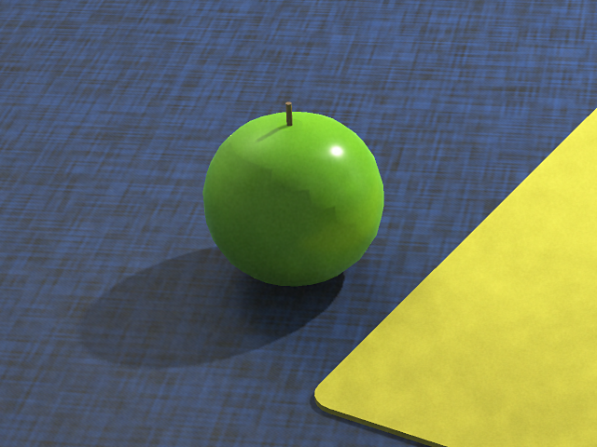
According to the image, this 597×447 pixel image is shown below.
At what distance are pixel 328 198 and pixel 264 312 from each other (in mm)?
60

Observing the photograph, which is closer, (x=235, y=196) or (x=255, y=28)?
(x=235, y=196)

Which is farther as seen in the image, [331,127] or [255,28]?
[255,28]

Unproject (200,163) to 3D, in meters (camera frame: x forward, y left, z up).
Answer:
(0.947, 0.047, 0.029)

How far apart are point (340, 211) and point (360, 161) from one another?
0.03 m

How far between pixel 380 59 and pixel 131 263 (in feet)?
0.75

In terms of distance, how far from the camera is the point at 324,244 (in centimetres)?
81.2

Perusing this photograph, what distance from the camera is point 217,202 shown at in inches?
32.31

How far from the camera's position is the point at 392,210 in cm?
90.0

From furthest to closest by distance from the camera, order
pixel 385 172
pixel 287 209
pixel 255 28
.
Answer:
1. pixel 255 28
2. pixel 385 172
3. pixel 287 209

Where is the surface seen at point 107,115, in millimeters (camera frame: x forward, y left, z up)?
(995, 97, 55)

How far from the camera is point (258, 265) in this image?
821 mm

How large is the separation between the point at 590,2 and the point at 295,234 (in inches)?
13.73

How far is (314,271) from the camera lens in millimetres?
821

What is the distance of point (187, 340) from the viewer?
816 mm

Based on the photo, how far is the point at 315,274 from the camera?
2.701 feet

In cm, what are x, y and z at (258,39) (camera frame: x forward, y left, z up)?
(106.5, 2.1, 10.0)

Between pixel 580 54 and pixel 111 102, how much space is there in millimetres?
247

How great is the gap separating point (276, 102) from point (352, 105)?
0.127 feet

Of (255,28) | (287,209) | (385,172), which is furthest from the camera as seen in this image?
(255,28)

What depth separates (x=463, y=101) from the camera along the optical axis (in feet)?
3.25

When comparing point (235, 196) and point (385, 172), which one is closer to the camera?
point (235, 196)

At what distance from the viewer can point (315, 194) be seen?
0.81 meters
